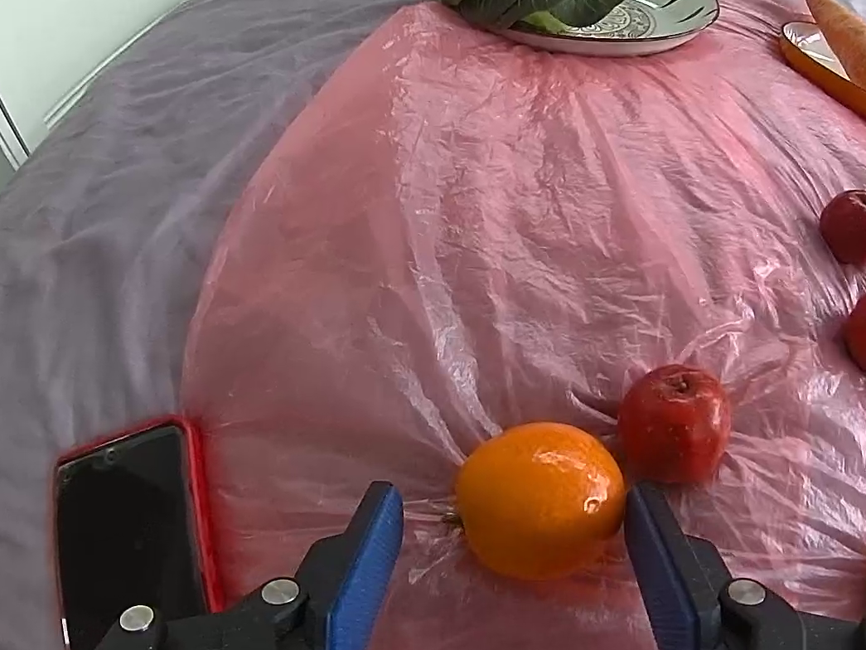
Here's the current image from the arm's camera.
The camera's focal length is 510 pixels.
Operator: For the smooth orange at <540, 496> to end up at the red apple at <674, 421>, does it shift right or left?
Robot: Right.
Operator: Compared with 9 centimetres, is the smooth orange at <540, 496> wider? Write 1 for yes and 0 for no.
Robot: 0
